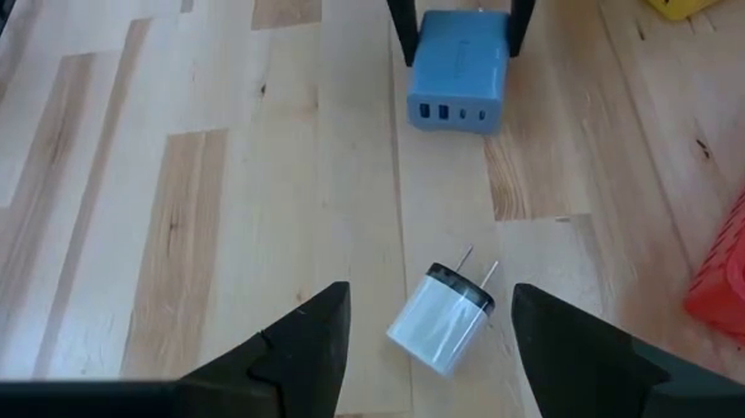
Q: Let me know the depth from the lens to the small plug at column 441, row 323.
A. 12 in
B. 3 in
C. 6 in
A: C
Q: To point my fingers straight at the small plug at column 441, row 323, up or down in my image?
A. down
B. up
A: A
